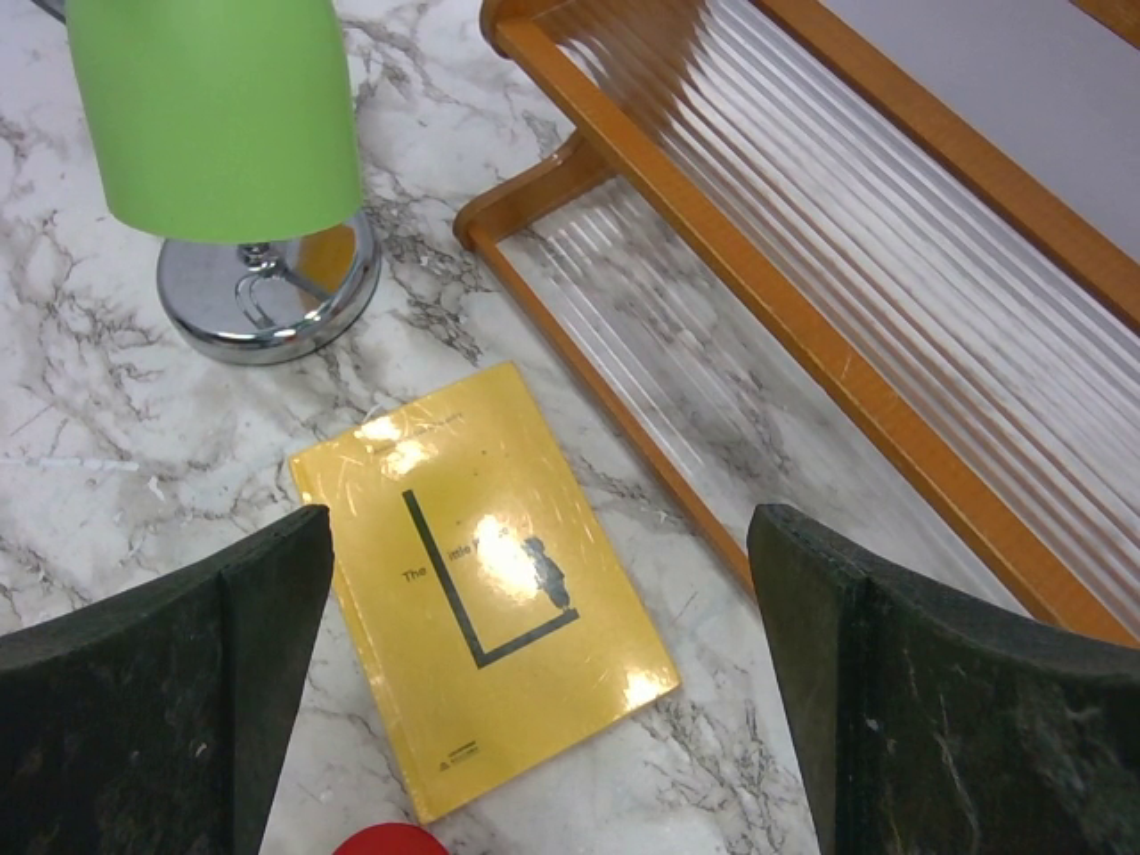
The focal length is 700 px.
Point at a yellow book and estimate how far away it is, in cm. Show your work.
Pixel: (501, 627)
Endpoints: (384, 418), (552, 754)
Apparent size = √((552 - 384)² + (754 - 418)²) = 376 px
True size ≈ 21.1 cm
Depth = focal length × true size / apparent size = 700 × 21.1 / 376 = 39.3 cm
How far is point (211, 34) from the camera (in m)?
0.19
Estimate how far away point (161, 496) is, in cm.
42.1
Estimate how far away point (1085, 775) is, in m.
0.06
